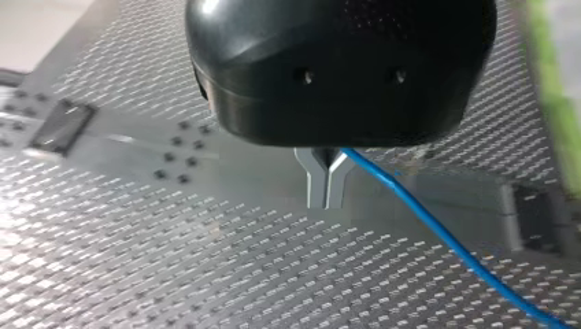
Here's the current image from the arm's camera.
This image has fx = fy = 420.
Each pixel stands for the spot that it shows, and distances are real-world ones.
From the spot at pixel (550, 172) to the spot at pixel (140, 209) it is 0.547 m.
For the spot at pixel (550, 172) versus the spot at pixel (241, 285), the deeper object is the spot at pixel (550, 172).
The distance from the camera to the spot at pixel (352, 235) comes out to 0.497 m.
The depth of the spot at pixel (213, 239) is 0.481 m.
From the look of it, the spot at pixel (170, 169) is 0.537 m from the camera.
From the lens, the spot at pixel (521, 173) is about 0.574 m away.
